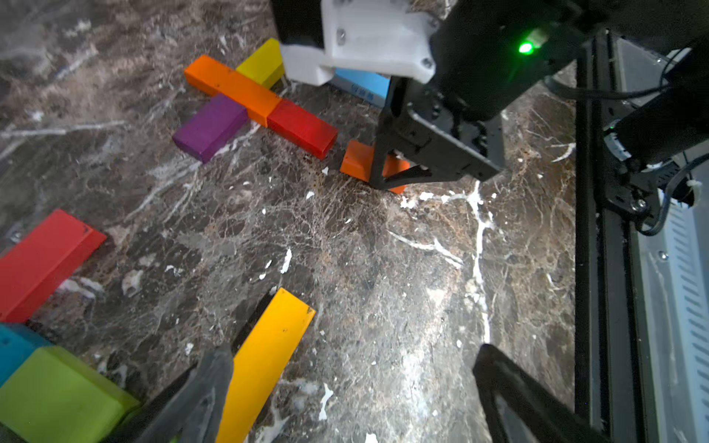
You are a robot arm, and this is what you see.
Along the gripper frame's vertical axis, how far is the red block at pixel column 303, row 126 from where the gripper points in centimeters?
up: 5.2

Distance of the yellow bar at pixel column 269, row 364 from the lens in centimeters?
15.3

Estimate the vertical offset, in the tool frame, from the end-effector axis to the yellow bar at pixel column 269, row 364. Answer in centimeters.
down: 5.8

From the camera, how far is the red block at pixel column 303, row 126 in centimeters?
23.0

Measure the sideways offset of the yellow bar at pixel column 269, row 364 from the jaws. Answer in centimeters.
left: 4.9

